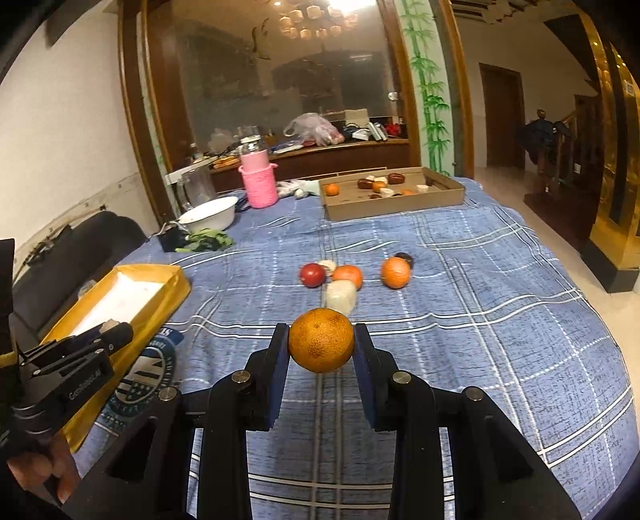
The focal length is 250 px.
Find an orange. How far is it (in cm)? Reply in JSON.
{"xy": [321, 336], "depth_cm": 10.6}
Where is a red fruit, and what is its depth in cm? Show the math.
Position in the image: (312, 273)
Edges: (301, 281), (324, 269)
Apparent size = √((324 - 301)² + (281 - 269)²) = 26 px
True size ≈ 3.1 cm
Distance = focal length · true size / apparent size = 250 · 3.1 / 26 = 29.8 cm
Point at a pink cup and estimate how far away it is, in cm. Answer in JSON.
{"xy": [259, 183], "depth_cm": 57.0}
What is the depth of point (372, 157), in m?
0.895
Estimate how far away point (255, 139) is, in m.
0.525
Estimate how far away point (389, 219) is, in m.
0.382
